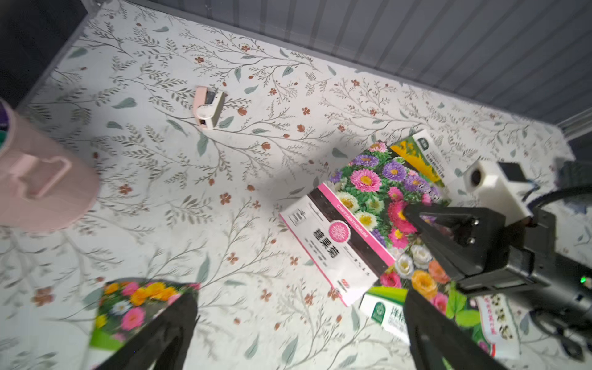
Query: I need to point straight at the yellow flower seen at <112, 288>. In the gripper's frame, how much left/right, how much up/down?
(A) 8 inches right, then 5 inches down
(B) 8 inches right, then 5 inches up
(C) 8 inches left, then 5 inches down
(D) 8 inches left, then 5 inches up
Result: (C) 8 inches left, then 5 inches down
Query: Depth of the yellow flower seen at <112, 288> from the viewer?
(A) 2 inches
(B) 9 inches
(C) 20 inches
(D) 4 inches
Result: (B) 9 inches
